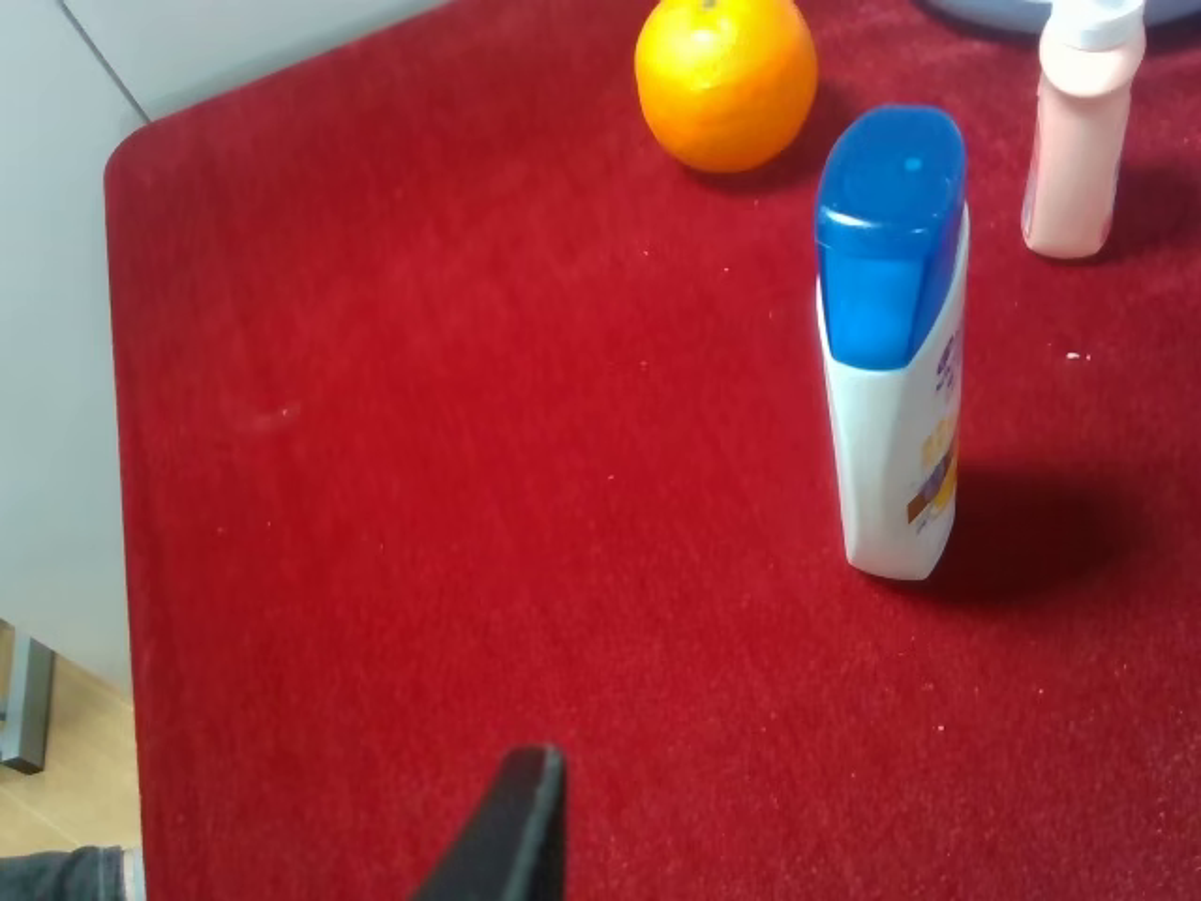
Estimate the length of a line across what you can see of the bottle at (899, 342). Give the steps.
Real span ≈ 3.6 cm
Endpoints: (822, 342), (961, 342)
Span in the image = 961 - 822 = 139 px
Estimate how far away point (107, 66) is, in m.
0.581
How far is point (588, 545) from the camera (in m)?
0.391
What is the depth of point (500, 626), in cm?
38.3
